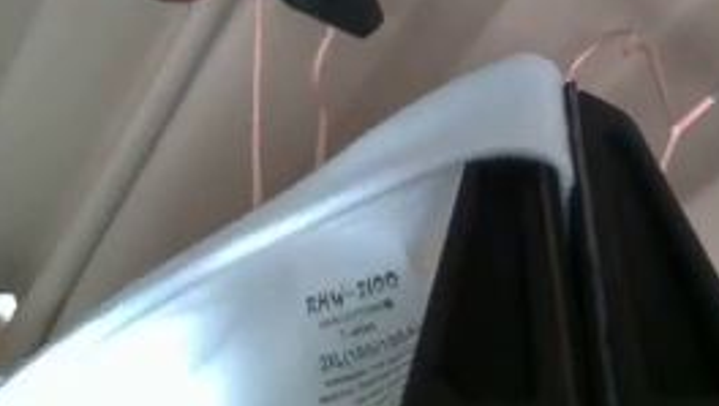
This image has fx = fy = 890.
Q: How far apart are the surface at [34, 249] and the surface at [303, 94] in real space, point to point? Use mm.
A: Roughly 556 mm in a straight line.
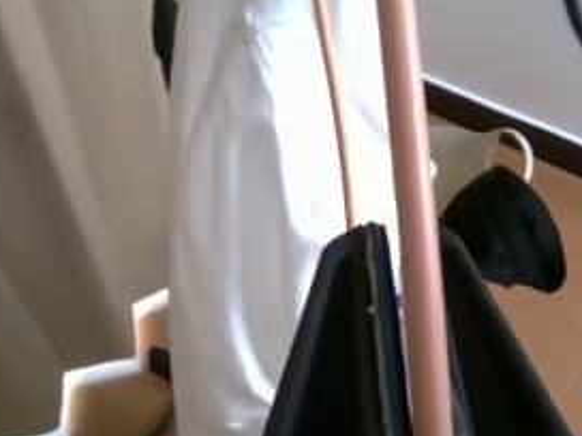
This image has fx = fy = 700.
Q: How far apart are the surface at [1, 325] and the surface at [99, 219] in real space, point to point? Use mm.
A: Roughly 208 mm in a straight line.
